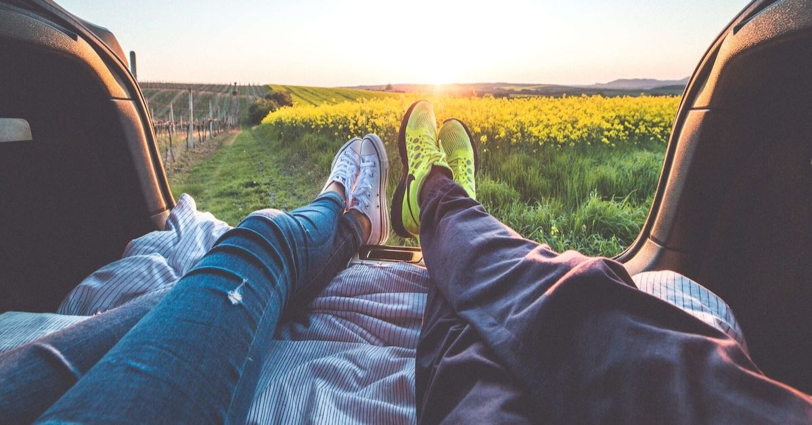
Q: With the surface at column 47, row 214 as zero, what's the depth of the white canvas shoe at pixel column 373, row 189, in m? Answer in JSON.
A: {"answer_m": 0.289}
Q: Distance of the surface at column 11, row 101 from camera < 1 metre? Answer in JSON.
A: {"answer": true}
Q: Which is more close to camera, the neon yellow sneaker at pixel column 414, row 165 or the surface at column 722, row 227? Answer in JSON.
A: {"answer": "surface at column 722, row 227"}
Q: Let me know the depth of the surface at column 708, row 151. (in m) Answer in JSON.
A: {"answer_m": 0.615}
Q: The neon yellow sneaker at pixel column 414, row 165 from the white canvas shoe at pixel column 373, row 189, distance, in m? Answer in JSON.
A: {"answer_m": 0.104}
